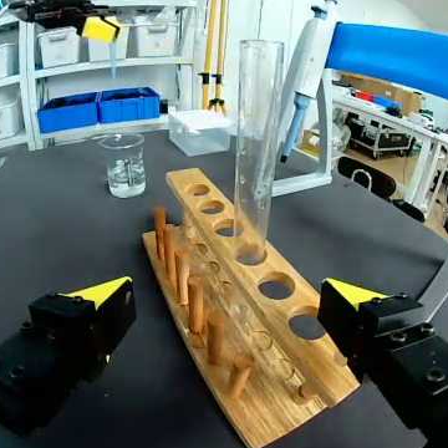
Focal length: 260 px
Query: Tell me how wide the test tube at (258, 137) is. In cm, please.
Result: 2.1
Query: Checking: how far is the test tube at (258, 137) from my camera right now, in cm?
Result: 12.1
